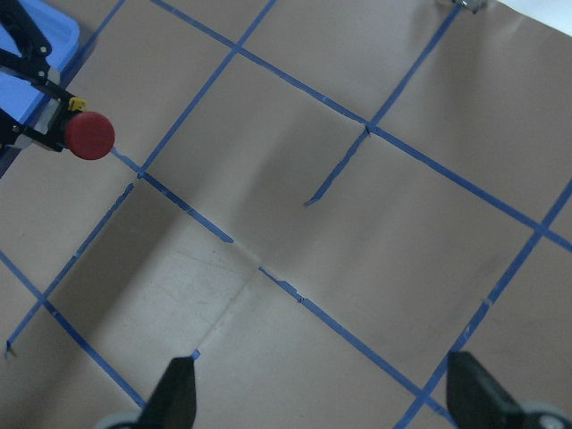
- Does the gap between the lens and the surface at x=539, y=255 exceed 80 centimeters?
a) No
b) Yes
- a
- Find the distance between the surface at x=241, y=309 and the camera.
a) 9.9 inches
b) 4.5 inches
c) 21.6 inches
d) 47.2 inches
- c
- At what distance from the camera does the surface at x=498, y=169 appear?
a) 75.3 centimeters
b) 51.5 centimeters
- b
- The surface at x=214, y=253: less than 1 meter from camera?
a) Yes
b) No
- a
